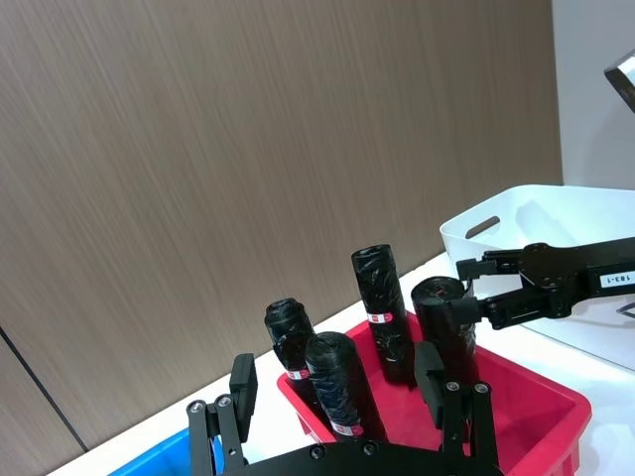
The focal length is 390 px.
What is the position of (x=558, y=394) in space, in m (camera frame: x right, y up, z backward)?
(0.195, -0.132, -0.315)

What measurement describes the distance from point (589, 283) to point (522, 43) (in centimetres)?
63.8

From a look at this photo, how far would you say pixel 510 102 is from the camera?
2.458 ft

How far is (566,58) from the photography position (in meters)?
0.76

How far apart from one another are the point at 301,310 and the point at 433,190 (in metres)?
0.41

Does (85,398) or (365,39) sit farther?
(365,39)

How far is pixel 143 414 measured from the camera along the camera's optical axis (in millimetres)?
536

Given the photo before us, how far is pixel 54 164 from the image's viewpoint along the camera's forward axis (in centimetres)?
44.0

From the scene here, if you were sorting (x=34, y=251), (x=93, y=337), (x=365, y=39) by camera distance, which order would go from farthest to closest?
(x=365, y=39) > (x=93, y=337) > (x=34, y=251)

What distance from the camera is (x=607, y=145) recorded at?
75.9 centimetres

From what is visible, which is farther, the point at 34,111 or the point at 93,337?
the point at 93,337

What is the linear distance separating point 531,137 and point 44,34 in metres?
0.82

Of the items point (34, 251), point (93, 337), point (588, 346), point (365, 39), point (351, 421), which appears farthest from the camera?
point (365, 39)

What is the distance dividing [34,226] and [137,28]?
0.26m

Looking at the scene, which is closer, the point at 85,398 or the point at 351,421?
the point at 351,421

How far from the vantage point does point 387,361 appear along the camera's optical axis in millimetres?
449

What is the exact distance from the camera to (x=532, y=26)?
73.9cm

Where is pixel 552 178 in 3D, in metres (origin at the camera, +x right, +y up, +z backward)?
(0.511, 0.119, -0.850)

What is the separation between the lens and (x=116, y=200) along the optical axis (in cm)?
47.6

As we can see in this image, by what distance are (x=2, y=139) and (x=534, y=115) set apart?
87.1 cm

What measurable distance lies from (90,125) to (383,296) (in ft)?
1.27

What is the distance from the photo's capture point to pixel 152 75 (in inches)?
18.47

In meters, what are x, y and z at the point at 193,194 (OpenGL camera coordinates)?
(-0.166, 0.049, -0.516)
